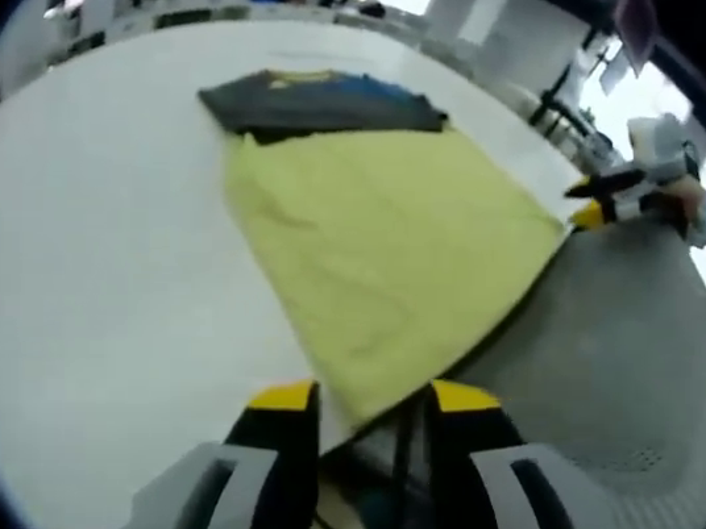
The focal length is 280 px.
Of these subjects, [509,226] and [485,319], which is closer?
[485,319]

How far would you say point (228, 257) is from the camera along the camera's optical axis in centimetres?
16.2

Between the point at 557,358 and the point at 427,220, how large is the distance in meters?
0.18

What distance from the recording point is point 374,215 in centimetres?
21.6

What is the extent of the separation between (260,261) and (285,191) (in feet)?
0.21

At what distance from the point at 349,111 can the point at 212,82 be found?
0.684 ft

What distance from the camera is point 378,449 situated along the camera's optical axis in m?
0.12

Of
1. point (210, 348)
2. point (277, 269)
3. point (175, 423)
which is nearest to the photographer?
point (175, 423)

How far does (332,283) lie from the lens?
170mm

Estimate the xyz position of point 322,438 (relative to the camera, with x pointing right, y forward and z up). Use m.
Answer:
(-0.016, 0.118, -0.085)

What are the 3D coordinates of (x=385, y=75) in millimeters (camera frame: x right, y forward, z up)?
(61, 487, 395)

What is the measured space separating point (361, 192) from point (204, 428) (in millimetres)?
201

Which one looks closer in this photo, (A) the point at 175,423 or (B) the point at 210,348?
(A) the point at 175,423

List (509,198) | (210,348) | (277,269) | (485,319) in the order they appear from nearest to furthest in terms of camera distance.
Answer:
1. (210,348)
2. (277,269)
3. (485,319)
4. (509,198)

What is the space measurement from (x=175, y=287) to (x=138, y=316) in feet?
0.10

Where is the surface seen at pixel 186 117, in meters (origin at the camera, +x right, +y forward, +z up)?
(-0.185, 0.235, 0.159)

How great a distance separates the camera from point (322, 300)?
0.16m

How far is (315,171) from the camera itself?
22.7 cm

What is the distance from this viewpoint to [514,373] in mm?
180

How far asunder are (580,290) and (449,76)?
783mm

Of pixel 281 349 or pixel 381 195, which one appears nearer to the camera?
pixel 281 349

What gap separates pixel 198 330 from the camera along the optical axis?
13.1 centimetres

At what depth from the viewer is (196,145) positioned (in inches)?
8.43
